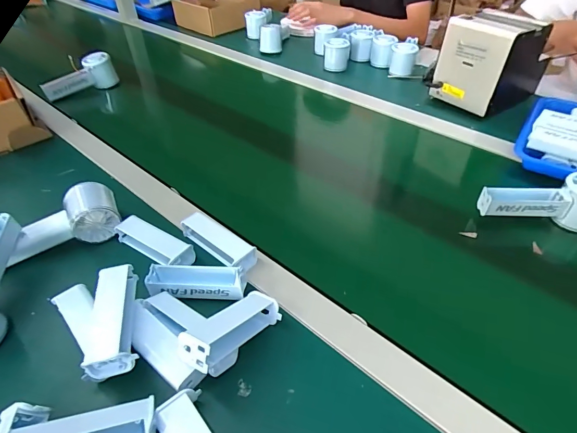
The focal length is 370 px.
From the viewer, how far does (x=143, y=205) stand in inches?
20.59

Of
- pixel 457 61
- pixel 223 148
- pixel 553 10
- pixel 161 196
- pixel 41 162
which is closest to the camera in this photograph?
pixel 161 196

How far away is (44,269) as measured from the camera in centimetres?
43.5

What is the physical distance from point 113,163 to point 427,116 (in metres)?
0.574

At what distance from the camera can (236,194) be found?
173.4cm

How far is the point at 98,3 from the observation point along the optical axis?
4.462 ft

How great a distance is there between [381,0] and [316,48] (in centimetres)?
43.6

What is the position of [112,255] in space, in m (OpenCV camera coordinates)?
(-0.218, 0.049, 0.457)

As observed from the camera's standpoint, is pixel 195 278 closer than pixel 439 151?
Yes

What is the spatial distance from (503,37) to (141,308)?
0.653 metres

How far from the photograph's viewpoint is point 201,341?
298 millimetres

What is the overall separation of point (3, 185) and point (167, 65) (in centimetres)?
97.6

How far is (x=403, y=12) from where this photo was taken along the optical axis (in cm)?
115.1

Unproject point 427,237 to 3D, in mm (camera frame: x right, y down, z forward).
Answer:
(406, 60, 1074)

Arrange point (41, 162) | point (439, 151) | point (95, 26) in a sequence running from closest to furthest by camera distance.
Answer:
point (41, 162) → point (439, 151) → point (95, 26)

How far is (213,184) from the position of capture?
158.6 cm

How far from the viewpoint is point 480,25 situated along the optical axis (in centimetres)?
61.5

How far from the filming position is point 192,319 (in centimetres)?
33.4

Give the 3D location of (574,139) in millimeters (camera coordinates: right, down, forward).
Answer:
(406, -109, 523)

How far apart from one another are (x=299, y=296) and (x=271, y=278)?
0.146ft

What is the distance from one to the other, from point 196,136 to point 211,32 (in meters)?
0.488

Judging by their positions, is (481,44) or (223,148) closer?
(481,44)

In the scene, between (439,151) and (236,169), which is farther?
(236,169)
